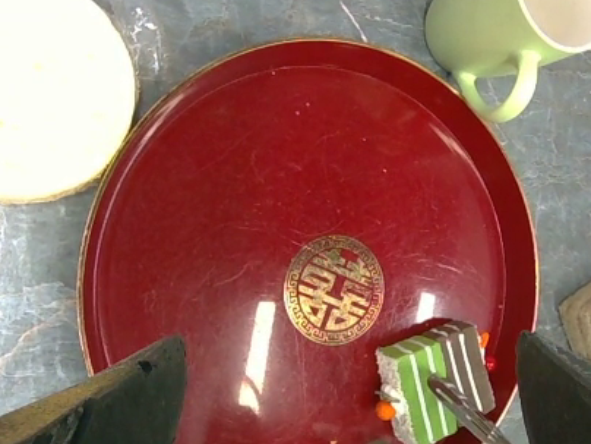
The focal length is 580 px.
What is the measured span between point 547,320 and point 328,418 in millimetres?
202

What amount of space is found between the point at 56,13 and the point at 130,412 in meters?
0.225

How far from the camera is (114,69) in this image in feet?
0.947

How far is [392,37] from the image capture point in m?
0.392

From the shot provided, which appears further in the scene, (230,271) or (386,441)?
(386,441)

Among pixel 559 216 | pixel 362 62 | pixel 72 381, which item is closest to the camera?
pixel 72 381

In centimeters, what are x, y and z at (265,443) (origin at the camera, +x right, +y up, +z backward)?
(-1.8, -13.5, -34.3)

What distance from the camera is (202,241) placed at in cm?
33.7

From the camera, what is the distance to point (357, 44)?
352 mm

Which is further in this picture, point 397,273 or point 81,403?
point 397,273

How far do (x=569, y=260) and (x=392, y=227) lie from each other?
0.172m

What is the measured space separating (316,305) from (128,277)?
113 mm

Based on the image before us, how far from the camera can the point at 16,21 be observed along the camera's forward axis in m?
0.275

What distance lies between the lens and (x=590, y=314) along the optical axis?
41.1 centimetres

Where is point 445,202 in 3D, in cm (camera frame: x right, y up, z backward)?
(10.6, 1.3, -39.8)

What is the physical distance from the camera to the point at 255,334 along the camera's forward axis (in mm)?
345

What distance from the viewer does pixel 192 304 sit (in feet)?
1.092

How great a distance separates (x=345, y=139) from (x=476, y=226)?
0.118m

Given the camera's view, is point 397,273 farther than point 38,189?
Yes

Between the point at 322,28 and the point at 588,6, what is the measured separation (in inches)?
6.40

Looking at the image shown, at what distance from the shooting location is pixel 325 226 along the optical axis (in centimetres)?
36.4

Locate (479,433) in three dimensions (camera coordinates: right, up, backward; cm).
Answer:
(11.9, -13.6, -35.1)

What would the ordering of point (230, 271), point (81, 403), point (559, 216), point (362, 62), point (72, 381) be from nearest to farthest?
point (81, 403) < point (72, 381) < point (230, 271) < point (362, 62) < point (559, 216)
